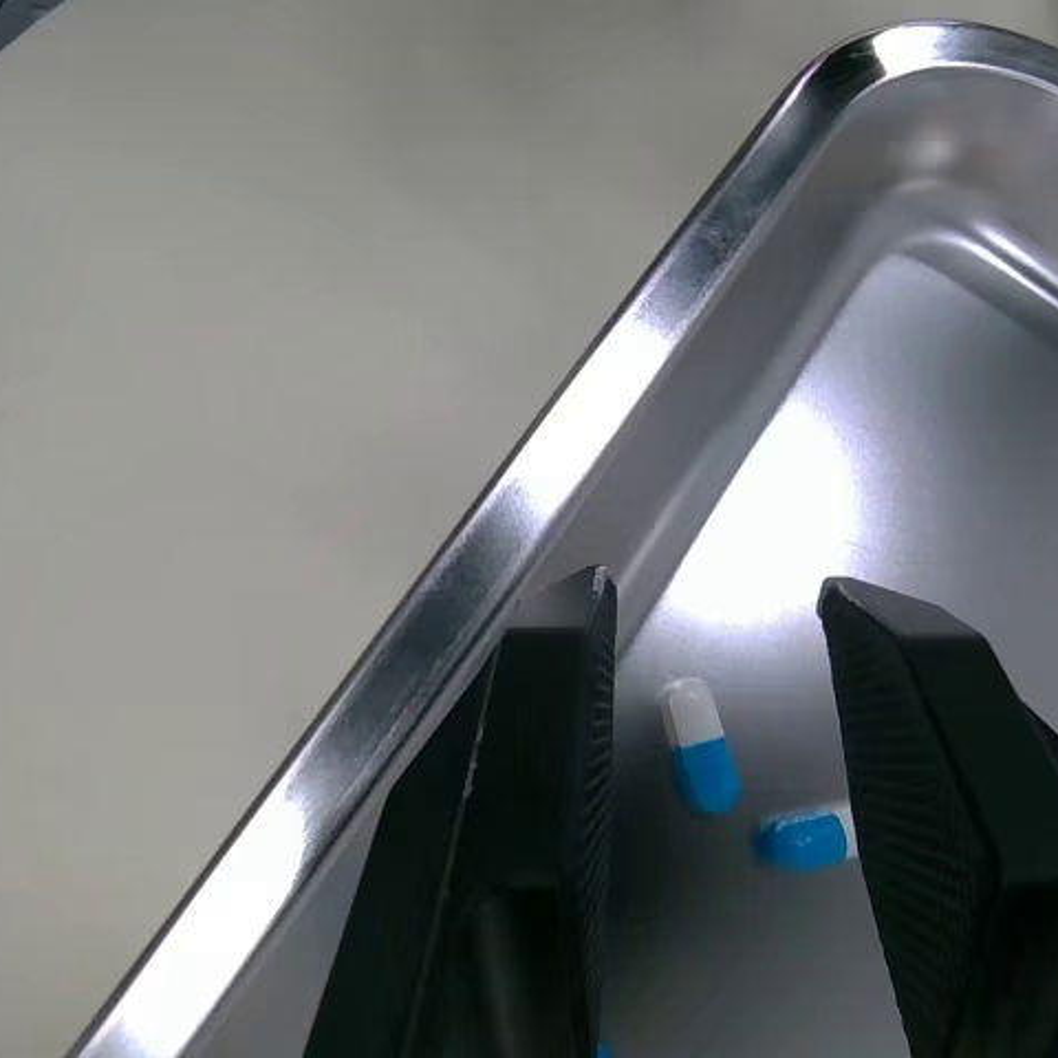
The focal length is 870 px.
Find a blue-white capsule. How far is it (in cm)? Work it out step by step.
Location: (706, 772)
Opposite edges: (682, 679), (715, 811)
Span in the image = sqrt((715 - 682)^2 + (811 - 679)^2) = 136 px
Actual span ≈ 2.1 cm
Depth = focal length * actual span / span in the image = 870 * 2.1 / 136 = 13.4 cm
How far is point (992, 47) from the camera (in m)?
0.15
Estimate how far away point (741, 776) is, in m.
0.14
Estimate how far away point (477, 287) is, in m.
0.15
